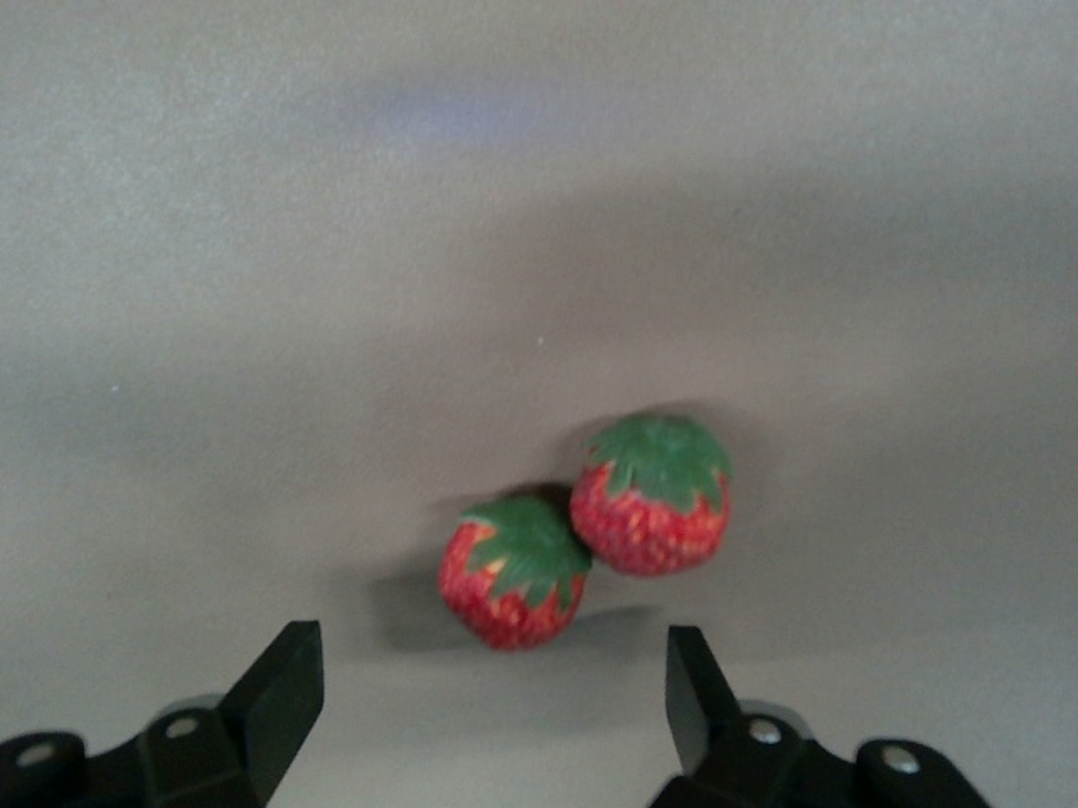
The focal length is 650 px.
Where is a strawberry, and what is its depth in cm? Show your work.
Pixel: (649, 505)
Edge pixels: (651, 416), (651, 574)
Span in the image = 574 - 416 = 158 px
Real span ~ 3.2 cm
Distance = focal length * real span / span in the image = 650 * 3.2 / 158 = 13.2 cm
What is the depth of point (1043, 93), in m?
0.118
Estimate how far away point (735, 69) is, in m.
0.119
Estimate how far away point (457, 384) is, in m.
0.141
